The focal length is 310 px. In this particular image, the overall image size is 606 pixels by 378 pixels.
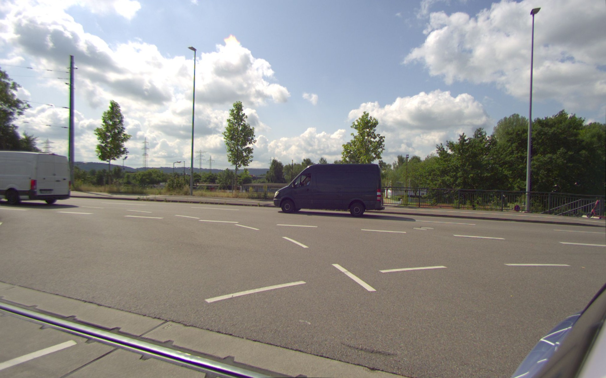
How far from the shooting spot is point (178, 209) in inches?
636

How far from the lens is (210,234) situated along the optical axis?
8.83 m

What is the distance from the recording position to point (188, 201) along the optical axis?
2206cm

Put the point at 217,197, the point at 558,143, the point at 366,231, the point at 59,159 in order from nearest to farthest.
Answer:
the point at 366,231
the point at 59,159
the point at 217,197
the point at 558,143

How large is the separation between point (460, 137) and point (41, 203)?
45.6 metres

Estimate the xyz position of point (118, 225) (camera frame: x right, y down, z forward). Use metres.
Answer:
(-5.63, 1.20, 9.78)

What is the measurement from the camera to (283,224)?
1149 centimetres

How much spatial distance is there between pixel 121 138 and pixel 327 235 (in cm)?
2767

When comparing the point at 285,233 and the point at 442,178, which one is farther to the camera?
the point at 442,178

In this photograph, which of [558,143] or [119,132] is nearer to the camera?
[119,132]

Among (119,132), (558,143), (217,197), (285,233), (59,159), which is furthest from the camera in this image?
(558,143)

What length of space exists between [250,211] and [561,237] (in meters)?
12.8

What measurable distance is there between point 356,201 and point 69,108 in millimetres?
29168

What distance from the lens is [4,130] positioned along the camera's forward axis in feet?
112

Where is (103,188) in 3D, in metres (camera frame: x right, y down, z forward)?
(-17.99, 0.31, 28.79)

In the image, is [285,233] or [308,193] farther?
[308,193]

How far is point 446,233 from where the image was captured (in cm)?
1043

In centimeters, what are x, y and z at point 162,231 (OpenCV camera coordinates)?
(-389, 125, 891)

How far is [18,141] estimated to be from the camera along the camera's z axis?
34801mm

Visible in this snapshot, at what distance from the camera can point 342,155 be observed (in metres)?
24.0

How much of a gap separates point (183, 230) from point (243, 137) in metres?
17.6

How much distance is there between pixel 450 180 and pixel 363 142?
91.0 feet

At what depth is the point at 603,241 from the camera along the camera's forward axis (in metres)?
10.0
